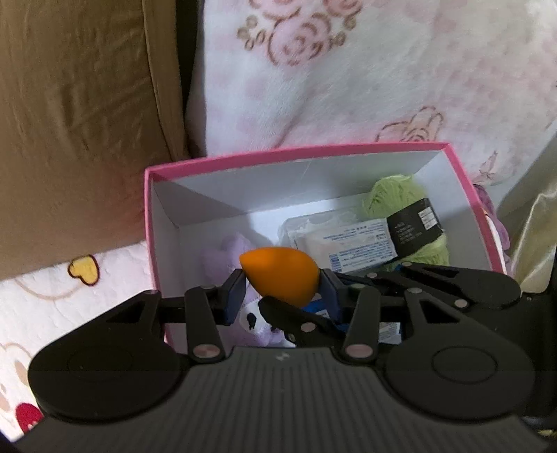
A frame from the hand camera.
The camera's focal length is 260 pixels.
| depth of the white pack near [341, 244] (centimeters) | 21 |
| the brown pillow near [80, 115] depth (centimeters) | 10 |
| the bed sheet near [70, 296] camera distance (centimeters) | 18 |
| depth to the pink box near [313, 151] (centimeters) | 18 |
| point [250, 223] rearward offset from the orange egg-shaped sponge near [282, 275] (centimeters) | 11 |
| lens-to-purple plush near [223, 258] distance (centimeters) | 20 |
